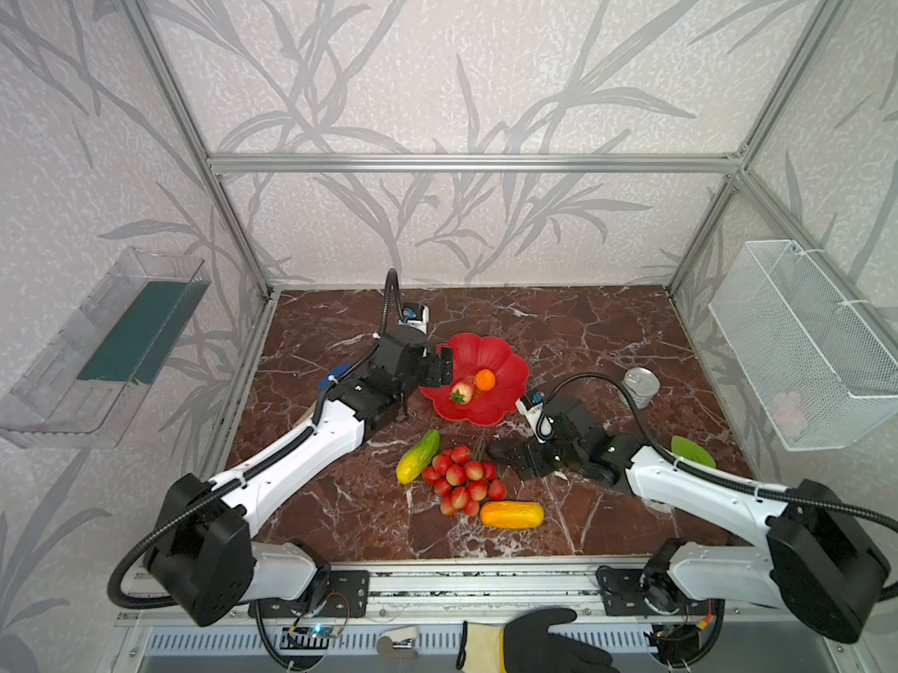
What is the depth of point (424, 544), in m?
0.813
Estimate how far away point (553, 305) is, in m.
1.203
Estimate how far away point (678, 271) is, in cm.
122.4
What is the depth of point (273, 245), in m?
1.158
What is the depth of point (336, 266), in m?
1.222
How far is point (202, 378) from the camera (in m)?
0.990
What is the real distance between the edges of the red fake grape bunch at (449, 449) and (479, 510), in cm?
12.9
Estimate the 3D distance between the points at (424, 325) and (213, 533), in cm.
42.6
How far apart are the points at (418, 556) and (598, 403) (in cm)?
51.8
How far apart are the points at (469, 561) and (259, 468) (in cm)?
50.9
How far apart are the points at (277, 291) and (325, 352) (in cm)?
29.8
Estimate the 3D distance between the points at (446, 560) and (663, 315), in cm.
84.7
